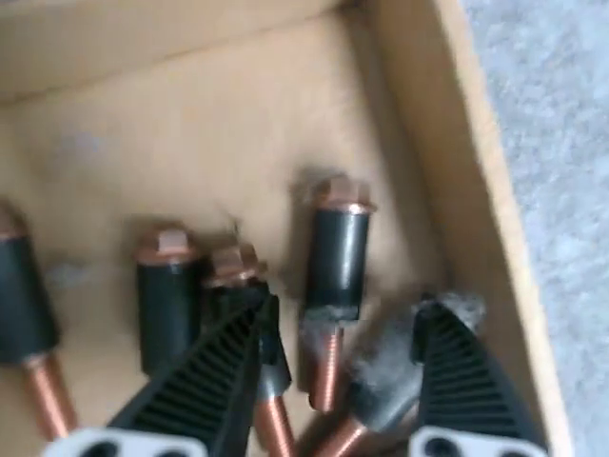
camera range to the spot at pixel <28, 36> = 110 millimetres
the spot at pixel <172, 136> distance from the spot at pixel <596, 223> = 155 millimetres
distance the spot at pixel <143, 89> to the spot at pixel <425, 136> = 94 millimetres
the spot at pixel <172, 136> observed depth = 145 millimetres
